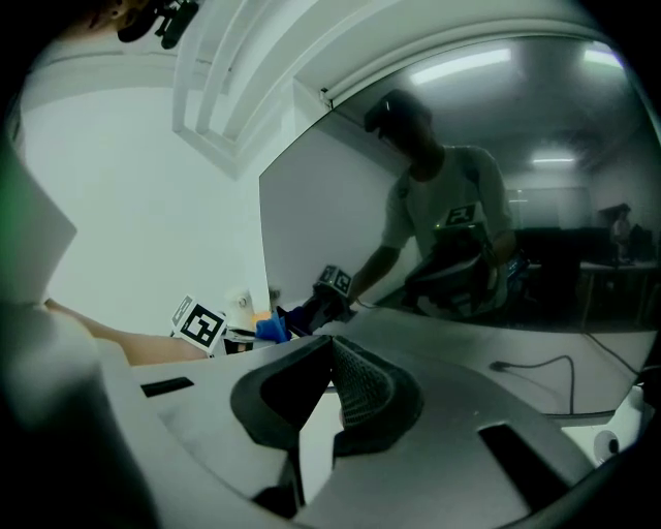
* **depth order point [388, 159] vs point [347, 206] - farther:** point [347, 206]
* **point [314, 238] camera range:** 0.226m
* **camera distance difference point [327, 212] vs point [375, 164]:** 0.056m
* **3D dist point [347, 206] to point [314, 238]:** 0.073m
